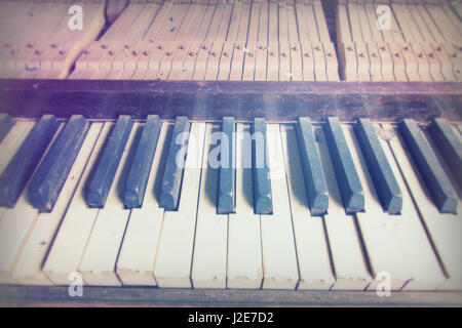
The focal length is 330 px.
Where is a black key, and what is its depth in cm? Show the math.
Location: (311, 168)
Opposite edges: (302, 117), (320, 214)
Size in the image = √((320 - 302)² + (214 - 117)²) = 99 px
True size ≈ 7.3 cm
Distance = focal length · true size / size in the image = 330 · 7.3 / 99 = 24.3 cm
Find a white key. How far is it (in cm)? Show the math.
Location: (412, 231)
Opposite edges: (385, 124), (428, 288)
Size in the image = √((428 - 385)² + (288 - 124)²) = 170 px
True size ≈ 11.0 cm
Distance = focal length · true size / size in the image = 330 · 11.0 / 170 = 21.4 cm
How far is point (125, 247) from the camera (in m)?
0.21
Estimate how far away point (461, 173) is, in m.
0.25
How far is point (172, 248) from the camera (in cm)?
21.5
